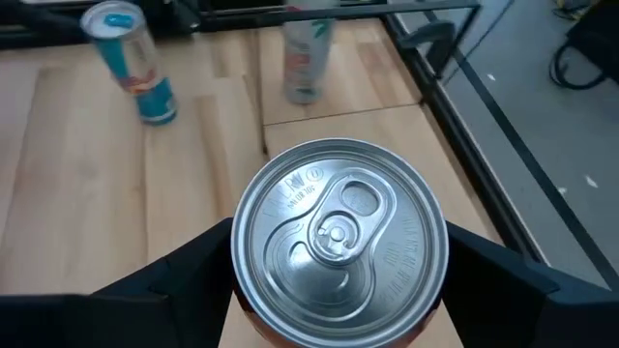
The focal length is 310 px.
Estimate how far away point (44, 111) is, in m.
0.396
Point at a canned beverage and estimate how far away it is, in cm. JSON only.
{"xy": [340, 247], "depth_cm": 7.6}
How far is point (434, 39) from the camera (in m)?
0.494
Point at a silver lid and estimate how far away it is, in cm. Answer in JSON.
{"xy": [112, 18], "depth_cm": 29.3}
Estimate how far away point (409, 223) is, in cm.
8.0
